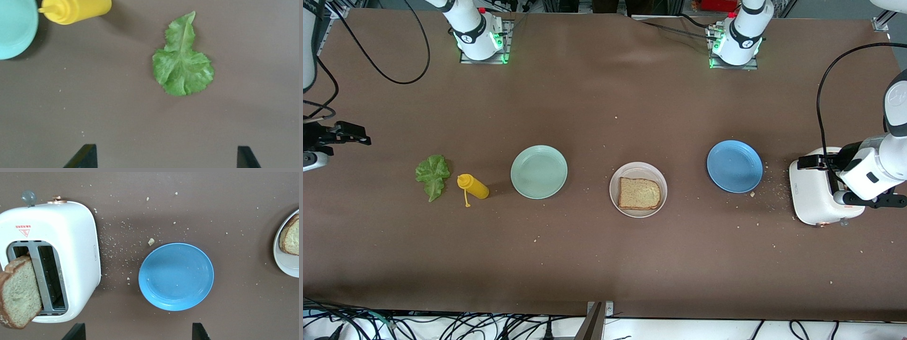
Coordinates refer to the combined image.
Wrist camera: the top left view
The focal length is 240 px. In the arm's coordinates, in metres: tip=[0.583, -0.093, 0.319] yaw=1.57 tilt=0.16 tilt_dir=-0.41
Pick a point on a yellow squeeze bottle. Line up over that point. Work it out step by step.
Yellow squeeze bottle: pixel (77, 5)
Where the gripper would land: (187, 52)
Offset right in the image ≈ -0.147 m
Offset up in the image ≈ 0.096 m
Image right, in the arm's axes = (cos(yaw), sin(yaw)) = (cos(1.57), sin(1.57)) = (0.001, 1.000)
Image up, in the arm's axes = (-sin(yaw), cos(yaw)) = (-1.000, 0.001)
Move = offset right × image right + offset up × image up = -0.147 × (0.001, 1.000) + 0.096 × (-1.000, 0.001) = (-0.096, -0.147) m
Target = tip + move = (0.583, -0.093) + (-0.096, -0.147) = (0.487, -0.240) m
Length of the move = √((-0.096)² + (-0.147)²) = 0.176 m
Lined up already (within 0.02 m)? 0.176 ≥ 0.02, so no
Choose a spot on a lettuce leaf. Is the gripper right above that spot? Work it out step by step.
Lettuce leaf: pixel (181, 59)
Where the gripper would land: (187, 52)
Offset right in the image ≈ -0.012 m
Offset up in the image ≈ -0.012 m
Image right, in the arm's axes = (cos(yaw), sin(yaw)) = (cos(1.57), sin(1.57)) = (0.001, 1.000)
Image up, in the arm's axes = (-sin(yaw), cos(yaw)) = (-1.000, 0.001)
Move = offset right × image right + offset up × image up = -0.012 × (0.001, 1.000) + (-0.012) × (-1.000, 0.001) = (0.012, -0.012) m
Target = tip + move = (0.583, -0.093) + (0.012, -0.012) = (0.595, -0.105) m
Length of the move = √(0.012² + (-0.012)²) = 0.017 m
Lined up (within 0.02 m)? 0.017 < 0.02, so yes
